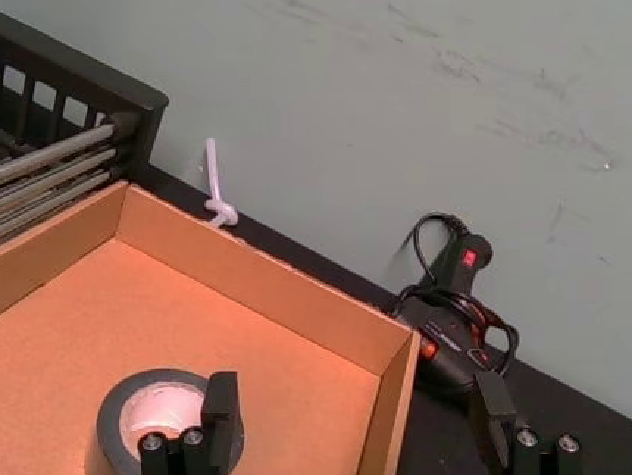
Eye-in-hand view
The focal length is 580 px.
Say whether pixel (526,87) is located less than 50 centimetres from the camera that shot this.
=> yes
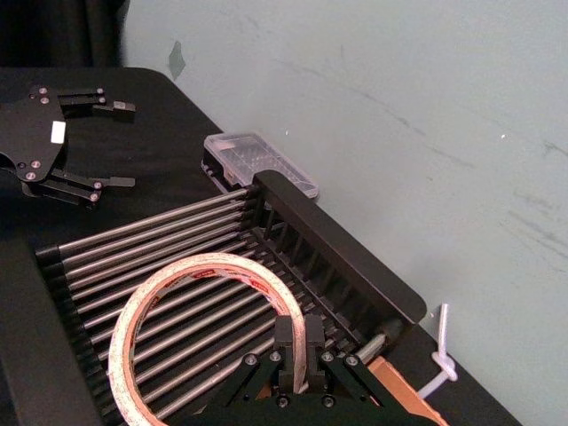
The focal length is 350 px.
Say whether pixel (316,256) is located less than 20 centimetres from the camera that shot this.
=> no
